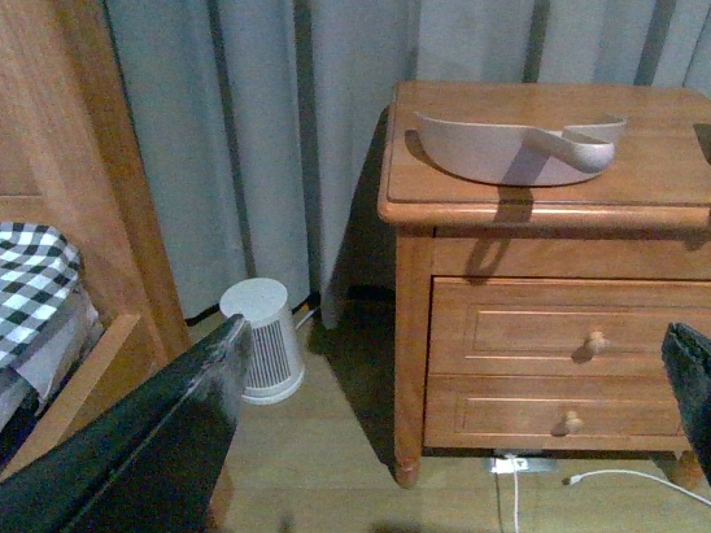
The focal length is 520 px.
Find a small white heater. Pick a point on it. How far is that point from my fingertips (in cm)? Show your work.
Where the fingertips would meet: at (455, 337), depth: about 10.2 cm
Small white heater: at (257, 298), depth: about 81.9 cm
Ahead = object depth - fingertip depth = 81.9 - 10.2 = 71.7 cm
Right of the fingertips: about -25.1 cm
Down from the fingertips: about 9.0 cm
Distance = sqrt(ahead^2 + right^2 + down^2) = sqrt(71.7^2 + (-25.1)^2 + 9.0^2) = 76.5 cm
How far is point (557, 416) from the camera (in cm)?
67.0
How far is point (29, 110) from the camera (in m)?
0.361
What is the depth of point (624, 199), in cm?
49.0
